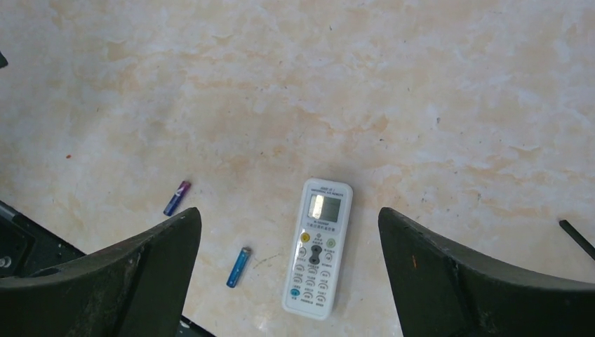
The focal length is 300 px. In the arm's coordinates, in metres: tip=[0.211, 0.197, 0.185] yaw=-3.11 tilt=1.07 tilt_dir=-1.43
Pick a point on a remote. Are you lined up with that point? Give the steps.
Remote: pixel (327, 196)
Where the gripper would land if lowered vertically: (322, 221)
Gap right in the image ≈ 0.005 m
Gap up in the image ≈ 0.024 m
Image right, in the arm's axes = (cos(yaw), sin(yaw)) = (cos(-3.11), sin(-3.11)) = (-1.000, -0.032)
Image up, in the arm's axes = (-sin(yaw), cos(yaw)) = (0.032, -1.000)
Move = gap right × image right + gap up × image up = 0.005 × (-1.000, -0.032) + 0.024 × (0.032, -1.000) = (-0.004, -0.024) m
New position = tip + move = (0.211, 0.197) + (-0.004, -0.024) = (0.207, 0.173) m
Length of the move = √((-0.004)² + (-0.024)²) = 0.024 m
Lined up (within 0.02 m)? 0.024 ≥ 0.02, so no
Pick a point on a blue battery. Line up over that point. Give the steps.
Blue battery: pixel (244, 253)
Where the gripper would land if lowered vertically: (322, 221)
Gap right in the image ≈ -0.084 m
Gap up in the image ≈ -0.032 m
Image right, in the arm's axes = (cos(yaw), sin(yaw)) = (cos(-3.11), sin(-3.11)) = (-1.000, -0.032)
Image up, in the arm's axes = (-sin(yaw), cos(yaw)) = (0.032, -1.000)
Move = gap right × image right + gap up × image up = -0.084 × (-1.000, -0.032) + (-0.032) × (0.032, -1.000) = (0.083, 0.035) m
New position = tip + move = (0.211, 0.197) + (0.083, 0.035) = (0.294, 0.232) m
Length of the move = √(0.083² + 0.035²) = 0.090 m
Lined up already (within 0.02 m)? 0.090 ≥ 0.02, so no
